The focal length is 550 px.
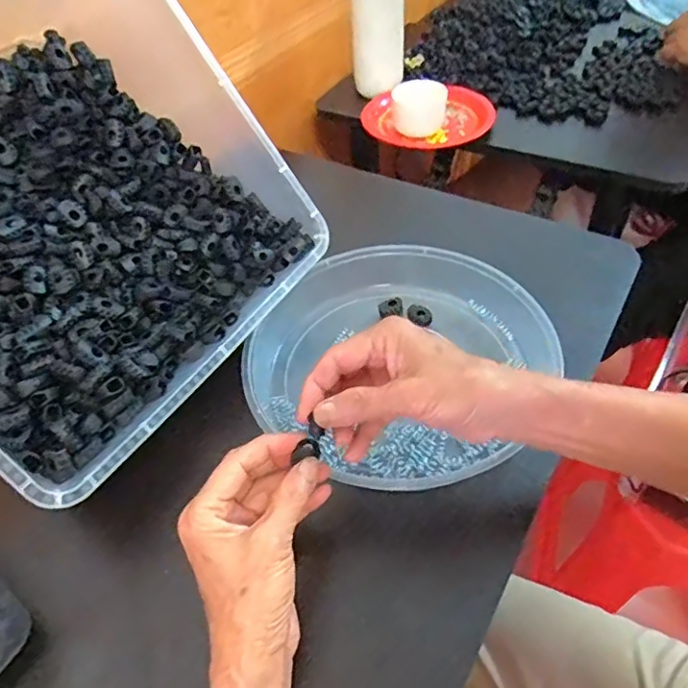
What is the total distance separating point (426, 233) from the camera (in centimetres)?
65.7

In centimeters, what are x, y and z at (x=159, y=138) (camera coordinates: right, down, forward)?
(-15.2, -16.9, 45.6)

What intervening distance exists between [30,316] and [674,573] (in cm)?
72.3

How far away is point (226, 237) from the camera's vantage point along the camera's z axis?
1.501 feet

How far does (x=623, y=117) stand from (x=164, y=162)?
0.599 metres

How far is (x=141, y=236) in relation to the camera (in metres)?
0.439

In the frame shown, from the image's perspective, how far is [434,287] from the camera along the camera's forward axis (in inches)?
19.72

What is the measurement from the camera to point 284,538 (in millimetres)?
290

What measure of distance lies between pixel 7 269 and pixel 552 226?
49.3cm

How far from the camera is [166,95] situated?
0.454 metres

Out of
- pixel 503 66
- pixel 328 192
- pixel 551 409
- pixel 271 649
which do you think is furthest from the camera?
pixel 503 66

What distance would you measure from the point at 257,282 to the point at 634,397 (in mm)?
282

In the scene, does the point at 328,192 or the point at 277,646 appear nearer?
the point at 277,646

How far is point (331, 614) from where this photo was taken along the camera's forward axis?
34.3cm

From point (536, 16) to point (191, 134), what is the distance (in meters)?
0.688

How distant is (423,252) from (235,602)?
33.5 cm

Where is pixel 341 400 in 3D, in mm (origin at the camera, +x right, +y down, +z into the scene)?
(-1, 32, 313)

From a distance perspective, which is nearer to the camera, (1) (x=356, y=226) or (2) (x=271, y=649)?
(2) (x=271, y=649)

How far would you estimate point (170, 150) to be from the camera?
0.460 m

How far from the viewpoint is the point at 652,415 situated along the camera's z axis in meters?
0.309

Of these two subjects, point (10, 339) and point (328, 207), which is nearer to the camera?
point (10, 339)

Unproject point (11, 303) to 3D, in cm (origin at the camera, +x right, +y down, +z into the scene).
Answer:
(-22.5, -2.8, 37.3)

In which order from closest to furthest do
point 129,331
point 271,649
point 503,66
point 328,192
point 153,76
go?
point 271,649 < point 129,331 < point 153,76 < point 328,192 < point 503,66
